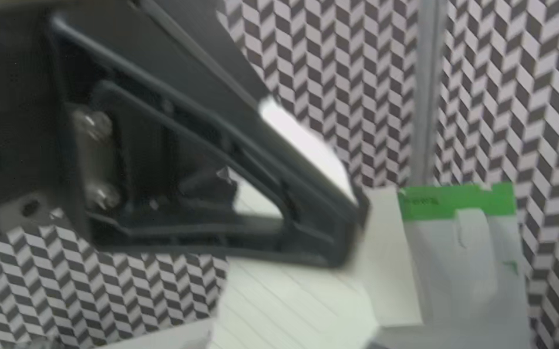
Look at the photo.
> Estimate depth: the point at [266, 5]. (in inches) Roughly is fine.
24 inches
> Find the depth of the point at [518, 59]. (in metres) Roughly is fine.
0.57 metres
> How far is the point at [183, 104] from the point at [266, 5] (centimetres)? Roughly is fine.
57 centimetres
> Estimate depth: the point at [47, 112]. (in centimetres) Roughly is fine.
9 centimetres
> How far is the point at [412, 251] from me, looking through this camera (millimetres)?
475 millimetres
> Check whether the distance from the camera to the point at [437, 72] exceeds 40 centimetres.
yes
